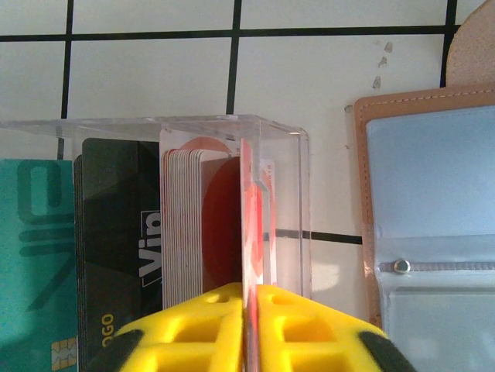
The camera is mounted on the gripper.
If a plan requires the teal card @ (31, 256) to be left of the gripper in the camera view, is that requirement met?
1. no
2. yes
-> 2
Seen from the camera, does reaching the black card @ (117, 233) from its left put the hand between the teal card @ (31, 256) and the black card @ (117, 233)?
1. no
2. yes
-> 2
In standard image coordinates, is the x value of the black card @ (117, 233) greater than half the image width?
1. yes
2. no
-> 2
